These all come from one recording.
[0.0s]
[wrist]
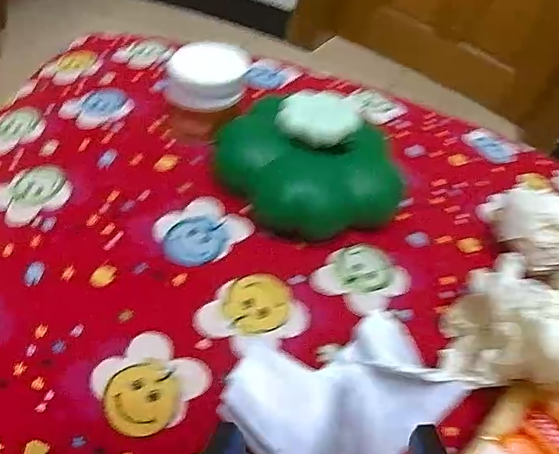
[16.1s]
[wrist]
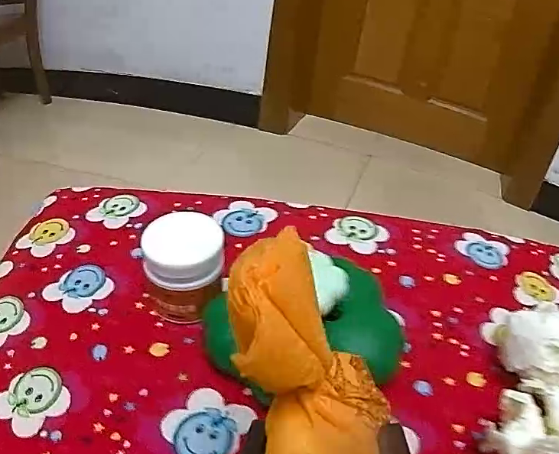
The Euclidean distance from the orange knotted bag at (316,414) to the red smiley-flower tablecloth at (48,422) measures 14.3 centimetres.
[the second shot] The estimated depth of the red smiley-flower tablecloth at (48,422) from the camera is 17.9 centimetres.
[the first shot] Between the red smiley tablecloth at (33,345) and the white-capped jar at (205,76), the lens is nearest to the red smiley tablecloth.
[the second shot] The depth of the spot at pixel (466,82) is 150.5 centimetres.
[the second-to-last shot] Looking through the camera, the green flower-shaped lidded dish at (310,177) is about 20.7 centimetres away.
